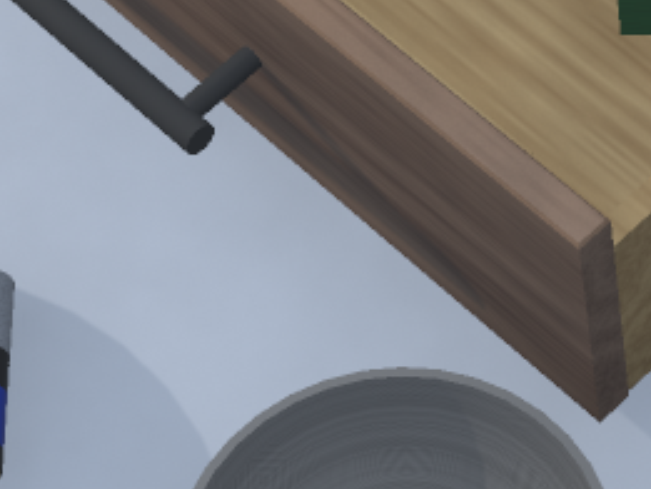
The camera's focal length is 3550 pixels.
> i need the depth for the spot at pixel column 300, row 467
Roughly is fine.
About 103 cm
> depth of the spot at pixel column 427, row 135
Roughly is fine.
About 97 cm
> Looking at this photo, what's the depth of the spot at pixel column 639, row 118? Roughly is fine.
About 107 cm
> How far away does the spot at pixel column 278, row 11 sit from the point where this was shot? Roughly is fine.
About 100 cm
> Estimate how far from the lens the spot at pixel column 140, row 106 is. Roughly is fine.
About 104 cm
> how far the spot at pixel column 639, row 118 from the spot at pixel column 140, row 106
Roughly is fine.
About 15 cm
